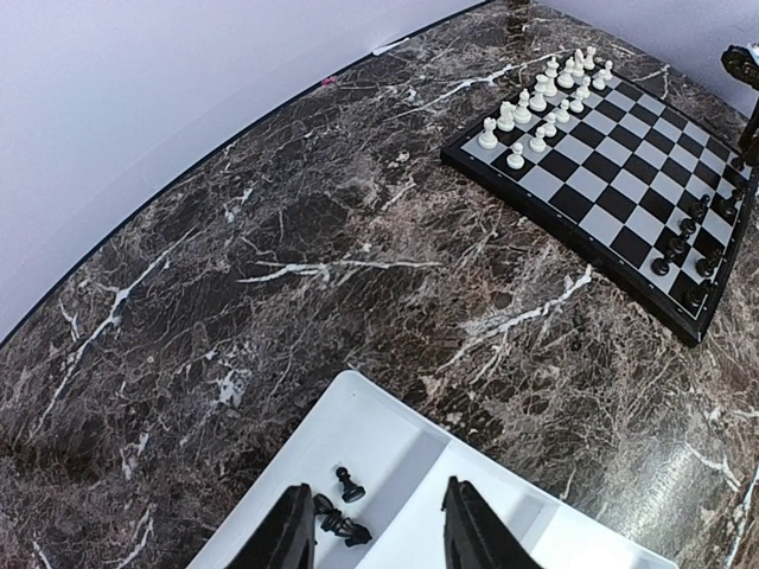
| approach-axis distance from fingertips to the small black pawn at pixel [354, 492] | 101 mm |
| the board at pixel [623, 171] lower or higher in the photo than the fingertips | Higher |
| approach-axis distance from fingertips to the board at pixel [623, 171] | 279 mm |
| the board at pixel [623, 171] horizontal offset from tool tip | Right 236 mm |
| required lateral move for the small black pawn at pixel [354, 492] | Left |
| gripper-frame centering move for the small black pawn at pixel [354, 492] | Left 13 mm, then down 130 mm |
